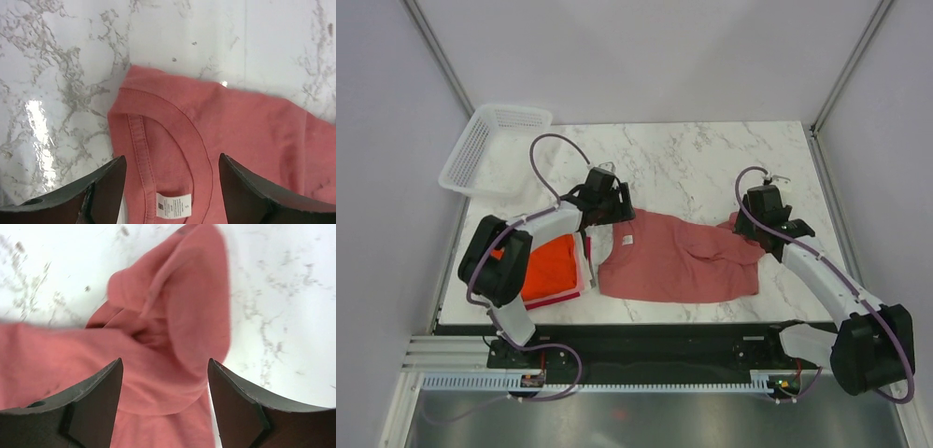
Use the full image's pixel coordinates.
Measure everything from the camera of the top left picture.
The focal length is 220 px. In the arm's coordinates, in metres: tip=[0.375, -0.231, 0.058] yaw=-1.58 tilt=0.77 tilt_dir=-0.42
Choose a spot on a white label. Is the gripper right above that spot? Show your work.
White label: at (174, 206)
Spot straight below the gripper: (156, 149)
Error right in the picture ≈ 0.014 m
Error up in the picture ≈ -0.054 m
Picture right, in the arm's axes = (cos(yaw), sin(yaw)) = (cos(-1.58), sin(-1.58)) = (-0.009, -1.000)
Picture up, in the arm's axes = (-sin(yaw), cos(yaw)) = (1.000, -0.009)
Move = error right * picture right + error up * picture up = 0.014 * (-0.009, -1.000) + (-0.054) * (1.000, -0.009) = (-0.054, -0.014) m
New position = tip + move = (0.375, -0.231) + (-0.054, -0.014) = (0.321, -0.245) m
Length of the move = sqrt((-0.054)^2 + (-0.014)^2) = 0.056 m
Lined up (within 0.02 m)? 0.056 >= 0.02, so no
